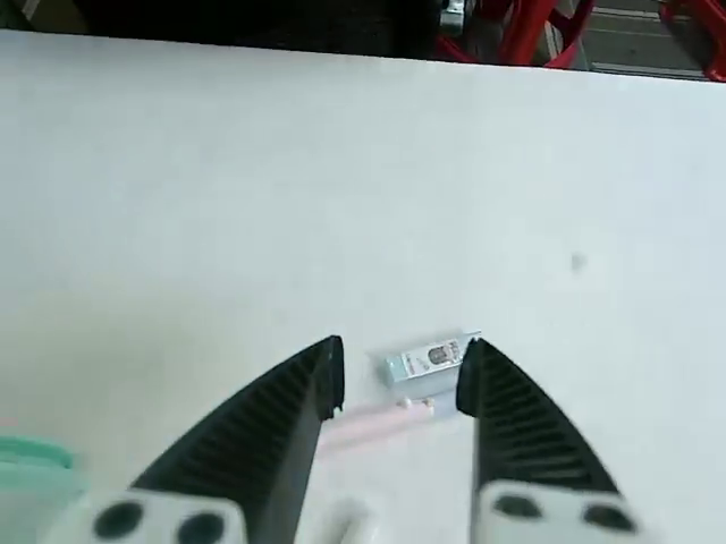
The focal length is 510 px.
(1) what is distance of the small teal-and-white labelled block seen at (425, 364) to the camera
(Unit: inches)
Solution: 11.6
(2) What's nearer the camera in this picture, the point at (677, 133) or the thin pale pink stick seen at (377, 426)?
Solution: thin pale pink stick seen at (377, 426)
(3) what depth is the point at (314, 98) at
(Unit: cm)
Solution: 35.8
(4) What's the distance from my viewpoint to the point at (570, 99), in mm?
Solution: 370
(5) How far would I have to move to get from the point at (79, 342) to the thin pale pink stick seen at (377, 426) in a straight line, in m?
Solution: 0.171
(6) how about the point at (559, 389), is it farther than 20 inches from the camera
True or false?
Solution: false
